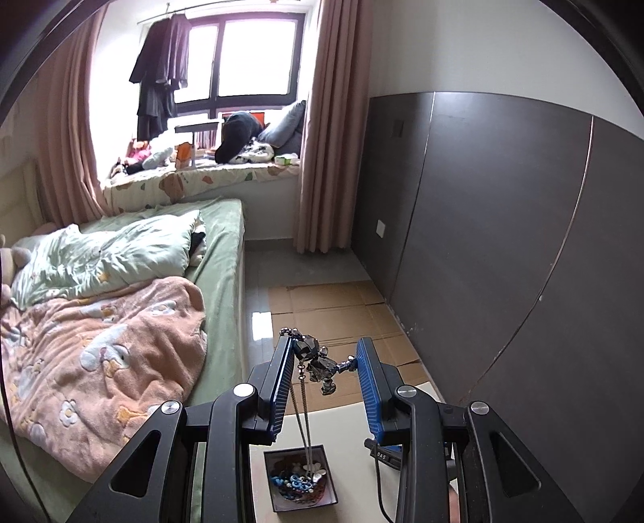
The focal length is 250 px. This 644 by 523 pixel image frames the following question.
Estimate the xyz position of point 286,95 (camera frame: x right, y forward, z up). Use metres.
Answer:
(-0.373, 1.939, 1.819)

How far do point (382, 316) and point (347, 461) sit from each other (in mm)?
1029

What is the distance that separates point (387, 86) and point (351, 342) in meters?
1.478

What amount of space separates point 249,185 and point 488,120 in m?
1.418

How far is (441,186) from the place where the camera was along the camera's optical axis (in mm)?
884

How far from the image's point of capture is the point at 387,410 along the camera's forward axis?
0.072m

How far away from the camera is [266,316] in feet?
4.227

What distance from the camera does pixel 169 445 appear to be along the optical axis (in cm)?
4.7

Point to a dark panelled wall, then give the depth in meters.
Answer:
[503, 241], 0.629 meters

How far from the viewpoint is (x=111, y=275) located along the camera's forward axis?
0.622m

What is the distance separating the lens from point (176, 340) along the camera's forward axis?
481 millimetres

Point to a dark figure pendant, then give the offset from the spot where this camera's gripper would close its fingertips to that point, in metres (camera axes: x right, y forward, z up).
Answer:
(318, 365), offset (-0.002, -0.008, -0.009)

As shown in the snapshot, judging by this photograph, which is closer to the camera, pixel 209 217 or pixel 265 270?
pixel 209 217

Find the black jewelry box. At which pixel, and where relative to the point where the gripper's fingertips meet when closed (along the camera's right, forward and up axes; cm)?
[299,476], offset (-4.2, 19.1, -29.7)

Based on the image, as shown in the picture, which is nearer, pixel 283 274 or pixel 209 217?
pixel 209 217

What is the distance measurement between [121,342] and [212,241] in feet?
2.132

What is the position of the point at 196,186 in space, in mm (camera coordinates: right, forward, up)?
(-843, 1403, 616)

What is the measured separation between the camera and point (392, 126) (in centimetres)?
115.3

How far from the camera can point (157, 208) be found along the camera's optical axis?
4.312 ft

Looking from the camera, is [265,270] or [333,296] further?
[265,270]
